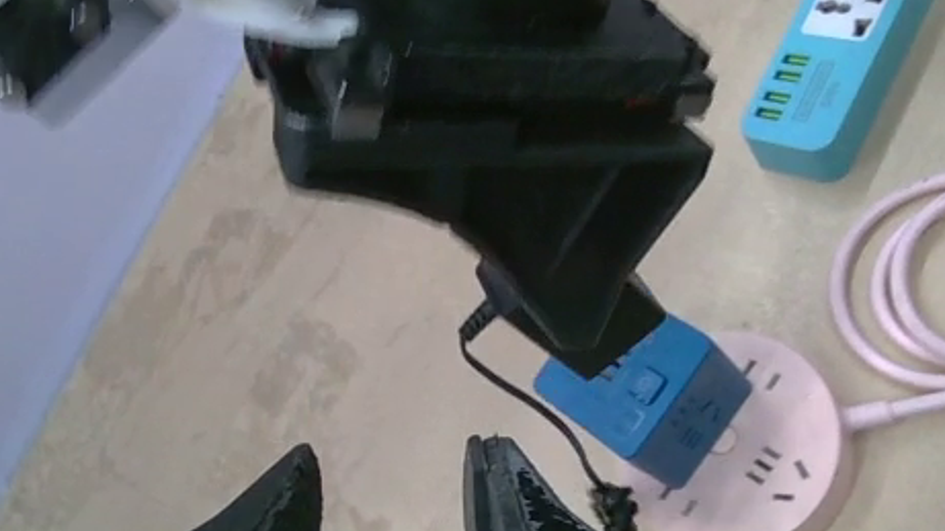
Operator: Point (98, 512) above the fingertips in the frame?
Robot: no
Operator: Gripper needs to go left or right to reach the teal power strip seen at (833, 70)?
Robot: right
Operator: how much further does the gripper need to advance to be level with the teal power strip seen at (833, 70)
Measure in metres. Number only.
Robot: 0.281
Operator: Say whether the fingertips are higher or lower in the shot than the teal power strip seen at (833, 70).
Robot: lower
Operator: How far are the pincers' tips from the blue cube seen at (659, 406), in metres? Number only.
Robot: 0.217
